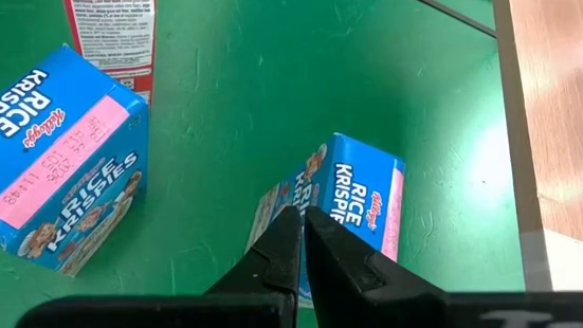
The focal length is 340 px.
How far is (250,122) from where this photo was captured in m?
0.291

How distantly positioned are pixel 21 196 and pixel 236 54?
23.5 centimetres

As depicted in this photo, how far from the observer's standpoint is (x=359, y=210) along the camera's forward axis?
15.2cm

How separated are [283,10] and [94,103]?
272mm

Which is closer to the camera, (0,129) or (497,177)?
(0,129)

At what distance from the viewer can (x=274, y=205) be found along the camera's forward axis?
22.7 centimetres

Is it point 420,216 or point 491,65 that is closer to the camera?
point 420,216

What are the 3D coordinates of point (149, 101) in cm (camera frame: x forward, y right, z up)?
(24.9, -10.4, 4.6)

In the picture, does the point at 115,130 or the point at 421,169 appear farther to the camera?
the point at 421,169

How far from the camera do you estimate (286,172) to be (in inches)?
11.24

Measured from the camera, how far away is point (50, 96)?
12.0 centimetres

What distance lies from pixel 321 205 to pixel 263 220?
90 millimetres

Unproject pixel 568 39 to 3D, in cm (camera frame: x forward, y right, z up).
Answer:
(23.6, 18.4, 8.2)

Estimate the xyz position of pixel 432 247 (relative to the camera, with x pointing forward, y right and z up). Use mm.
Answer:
(314, 126, -75)

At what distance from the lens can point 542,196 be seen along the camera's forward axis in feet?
0.549

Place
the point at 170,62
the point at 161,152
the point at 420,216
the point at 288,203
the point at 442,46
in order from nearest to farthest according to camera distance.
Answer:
1. the point at 288,203
2. the point at 161,152
3. the point at 170,62
4. the point at 420,216
5. the point at 442,46

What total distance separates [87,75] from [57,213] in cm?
5.4

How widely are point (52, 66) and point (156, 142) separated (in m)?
0.131

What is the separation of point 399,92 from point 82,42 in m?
0.300

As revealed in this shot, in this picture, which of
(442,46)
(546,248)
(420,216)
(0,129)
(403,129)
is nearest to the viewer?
(0,129)

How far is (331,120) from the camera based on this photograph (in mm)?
324

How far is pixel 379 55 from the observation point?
382 millimetres

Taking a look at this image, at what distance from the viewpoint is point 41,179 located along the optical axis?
0.365 feet
